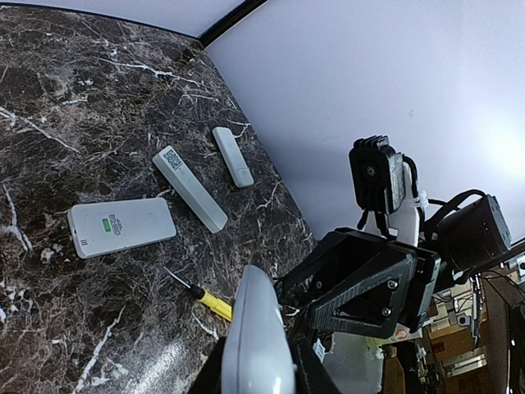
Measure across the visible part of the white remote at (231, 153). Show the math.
Real span ~ 13.3 cm
Endpoints: (220, 127), (246, 186)
Span in pixels = sqrt((246 - 220)**2 + (186 - 127)**2) = 64 px
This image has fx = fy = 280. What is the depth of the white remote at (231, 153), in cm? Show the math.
Distance = focal length * real span / span in pixels = 280 * 13.3 / 64 = 58.2 cm
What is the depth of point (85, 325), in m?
0.218
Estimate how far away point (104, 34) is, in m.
0.396
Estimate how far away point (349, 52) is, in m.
0.651
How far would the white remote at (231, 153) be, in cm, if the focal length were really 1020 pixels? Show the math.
Distance = focal length * real span / span in pixels = 1020 * 13.3 / 64 = 212.0 cm
